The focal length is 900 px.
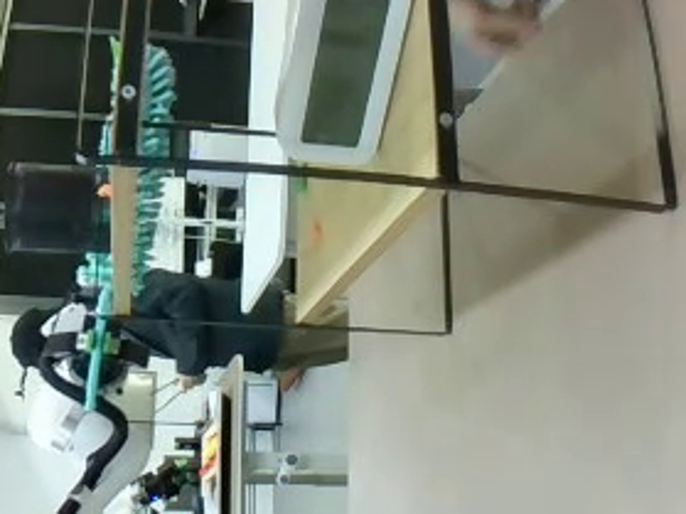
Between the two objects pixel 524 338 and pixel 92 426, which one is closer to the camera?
pixel 524 338

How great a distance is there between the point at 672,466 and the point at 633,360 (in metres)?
0.083

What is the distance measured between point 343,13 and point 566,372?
308mm

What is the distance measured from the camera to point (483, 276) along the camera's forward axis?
2.730 feet

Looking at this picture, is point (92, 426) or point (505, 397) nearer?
point (505, 397)

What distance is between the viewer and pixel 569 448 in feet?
2.103

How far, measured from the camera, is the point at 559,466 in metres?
0.654

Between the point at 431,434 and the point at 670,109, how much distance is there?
48.3cm

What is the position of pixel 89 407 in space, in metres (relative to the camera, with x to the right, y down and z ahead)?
(-0.324, 0.189, 1.103)

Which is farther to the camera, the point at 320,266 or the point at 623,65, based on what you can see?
the point at 320,266

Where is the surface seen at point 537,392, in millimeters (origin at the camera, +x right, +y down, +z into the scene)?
(157, 107, 705)

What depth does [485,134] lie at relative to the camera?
845 mm

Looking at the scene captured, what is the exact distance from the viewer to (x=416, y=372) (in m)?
0.990

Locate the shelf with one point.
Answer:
[382, 195]

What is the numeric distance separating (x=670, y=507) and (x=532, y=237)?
0.941ft

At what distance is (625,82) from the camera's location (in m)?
0.606

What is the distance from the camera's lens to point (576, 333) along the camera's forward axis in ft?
2.129

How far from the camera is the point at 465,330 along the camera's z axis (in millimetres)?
855
